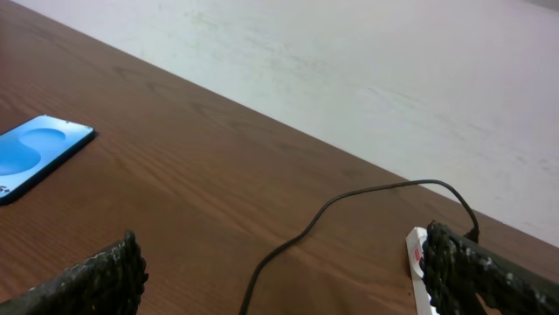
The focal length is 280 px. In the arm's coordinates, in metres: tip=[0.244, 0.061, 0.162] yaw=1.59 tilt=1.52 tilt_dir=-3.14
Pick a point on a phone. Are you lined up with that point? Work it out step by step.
Phone: at (44, 141)
Where the gripper would land if lowered vertically: below the picture
Gap right in the picture ~ -0.248 m
Gap up in the picture ~ 0.234 m
Picture right, in the arm's axes = (cos(yaw), sin(yaw)) = (cos(1.59), sin(1.59)) = (-0.019, 1.000)
Picture up, in the arm's axes = (-sin(yaw), cos(yaw)) = (-1.000, -0.019)
Move = gap right * picture right + gap up * picture up = -0.248 * (-0.019, 1.000) + 0.234 * (-1.000, -0.019) = (-0.229, -0.252) m
Target = tip + move = (0.244, 0.061) + (-0.229, -0.252) = (0.015, -0.191) m
Length of the move = sqrt((-0.229)**2 + (-0.252)**2) = 0.341 m
Lined up (within 0.02 m)? 0.341 >= 0.02, so no
